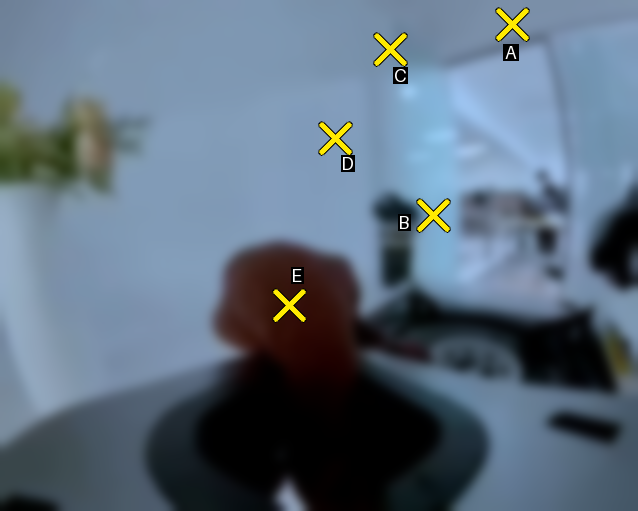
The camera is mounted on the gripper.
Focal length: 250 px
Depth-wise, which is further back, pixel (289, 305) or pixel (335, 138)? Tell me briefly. pixel (335, 138)
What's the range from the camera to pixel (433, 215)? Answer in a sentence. It's roughly 1.77 m from the lens.
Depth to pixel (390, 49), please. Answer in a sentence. That's 1.31 m.
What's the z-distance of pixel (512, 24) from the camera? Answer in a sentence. It's roughly 1.20 m from the lens.
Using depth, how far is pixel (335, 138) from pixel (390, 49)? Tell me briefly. Around 0.89 m.
